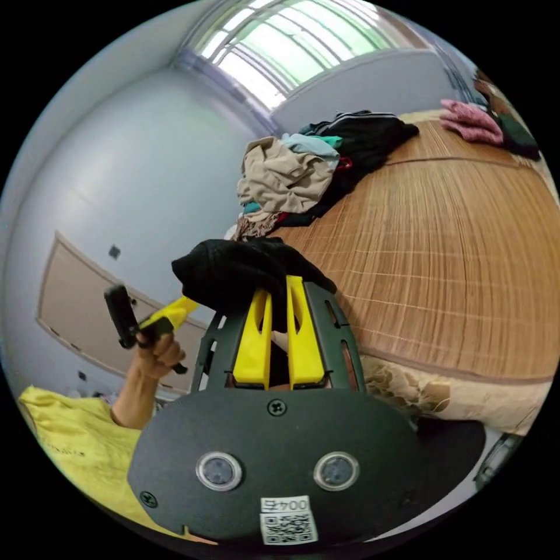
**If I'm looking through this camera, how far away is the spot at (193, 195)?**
1733 mm.

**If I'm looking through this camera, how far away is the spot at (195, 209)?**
1782 mm.

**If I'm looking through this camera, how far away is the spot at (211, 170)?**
1807 mm.

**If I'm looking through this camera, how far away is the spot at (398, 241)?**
391 mm.

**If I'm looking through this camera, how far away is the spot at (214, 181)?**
1866 mm.

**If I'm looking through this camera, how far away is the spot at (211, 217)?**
1917 mm.

